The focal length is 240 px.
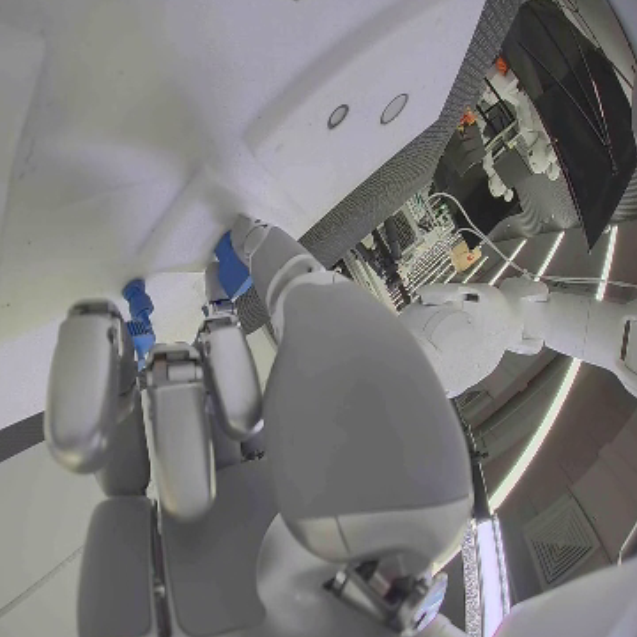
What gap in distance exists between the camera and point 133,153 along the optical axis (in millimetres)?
55

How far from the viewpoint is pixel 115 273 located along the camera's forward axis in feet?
0.291

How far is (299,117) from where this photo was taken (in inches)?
3.65

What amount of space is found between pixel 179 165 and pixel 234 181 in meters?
0.033

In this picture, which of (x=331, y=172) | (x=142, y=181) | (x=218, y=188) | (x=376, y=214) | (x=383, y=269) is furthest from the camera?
(x=383, y=269)

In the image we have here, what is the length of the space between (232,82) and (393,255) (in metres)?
0.741

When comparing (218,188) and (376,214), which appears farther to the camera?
(376,214)

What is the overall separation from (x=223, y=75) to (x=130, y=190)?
1.85 inches

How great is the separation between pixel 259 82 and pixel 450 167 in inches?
85.40

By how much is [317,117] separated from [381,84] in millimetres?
41

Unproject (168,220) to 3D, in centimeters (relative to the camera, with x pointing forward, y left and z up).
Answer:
(9.2, 6.8, 3.7)

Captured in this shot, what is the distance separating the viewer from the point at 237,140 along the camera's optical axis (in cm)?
8.5

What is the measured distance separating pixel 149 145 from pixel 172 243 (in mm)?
54

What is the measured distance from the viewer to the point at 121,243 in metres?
0.079

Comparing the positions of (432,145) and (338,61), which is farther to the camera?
(432,145)

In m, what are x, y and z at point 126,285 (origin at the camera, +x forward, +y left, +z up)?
(0.103, 0.104, 0.015)

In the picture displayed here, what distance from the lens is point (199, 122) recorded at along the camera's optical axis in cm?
6.6

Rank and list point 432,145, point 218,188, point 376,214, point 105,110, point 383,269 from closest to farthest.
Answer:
point 105,110
point 218,188
point 432,145
point 376,214
point 383,269

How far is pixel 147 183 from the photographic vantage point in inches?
2.70

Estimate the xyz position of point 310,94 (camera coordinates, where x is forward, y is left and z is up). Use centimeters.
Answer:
(8.6, 0.1, 7.7)

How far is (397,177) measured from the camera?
0.355 m

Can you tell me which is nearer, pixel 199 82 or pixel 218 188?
pixel 199 82

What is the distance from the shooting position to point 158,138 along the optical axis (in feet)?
0.193
